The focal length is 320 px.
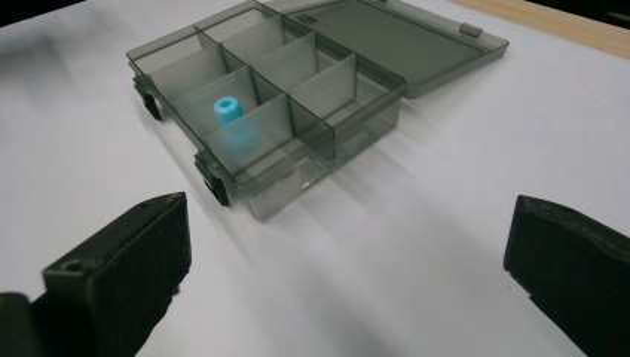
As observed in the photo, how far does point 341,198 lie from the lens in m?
0.21

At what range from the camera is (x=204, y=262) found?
0.19 m

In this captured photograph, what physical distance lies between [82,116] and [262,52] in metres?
0.17

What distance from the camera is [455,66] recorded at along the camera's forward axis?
10.27 inches

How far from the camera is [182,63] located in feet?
0.84

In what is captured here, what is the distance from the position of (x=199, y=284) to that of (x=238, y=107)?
0.378ft

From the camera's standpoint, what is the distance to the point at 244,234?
20.0 cm

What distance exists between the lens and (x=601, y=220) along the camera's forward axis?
0.594 feet

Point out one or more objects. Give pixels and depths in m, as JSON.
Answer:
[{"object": "blue cylinder", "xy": [228, 110], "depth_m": 0.215}, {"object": "box", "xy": [297, 185], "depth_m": 0.202}]

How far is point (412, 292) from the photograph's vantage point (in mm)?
168

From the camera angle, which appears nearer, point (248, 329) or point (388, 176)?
point (248, 329)

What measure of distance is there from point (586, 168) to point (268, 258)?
0.21 metres

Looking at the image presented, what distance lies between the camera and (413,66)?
0.935 feet

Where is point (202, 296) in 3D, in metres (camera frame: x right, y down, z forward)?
(-0.062, 0.065, 0.178)

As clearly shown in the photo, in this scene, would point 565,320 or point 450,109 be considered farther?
point 450,109

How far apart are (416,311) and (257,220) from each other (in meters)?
0.10

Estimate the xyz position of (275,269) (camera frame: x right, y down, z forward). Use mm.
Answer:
(-22, 52, 183)
